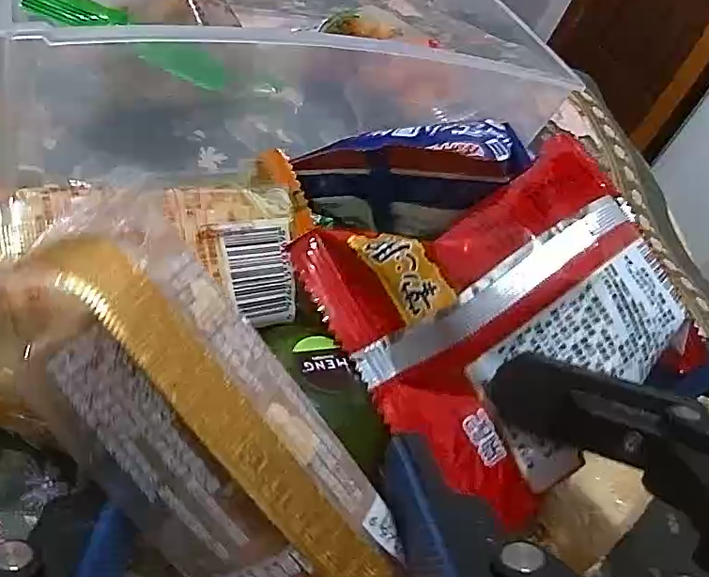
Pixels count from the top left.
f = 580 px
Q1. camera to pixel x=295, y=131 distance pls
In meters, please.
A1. Maybe 0.202 meters.

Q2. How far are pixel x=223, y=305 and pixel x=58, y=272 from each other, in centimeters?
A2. Around 2.8 centimeters.

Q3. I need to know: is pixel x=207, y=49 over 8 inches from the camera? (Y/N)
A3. N

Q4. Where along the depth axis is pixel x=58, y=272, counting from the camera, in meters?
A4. It's roughly 0.078 meters from the lens.

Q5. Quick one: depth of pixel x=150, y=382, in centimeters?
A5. Somewhere near 7.9 centimeters.

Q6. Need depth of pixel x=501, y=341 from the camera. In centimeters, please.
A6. Pixel x=501, y=341 sits about 13.8 centimeters away.

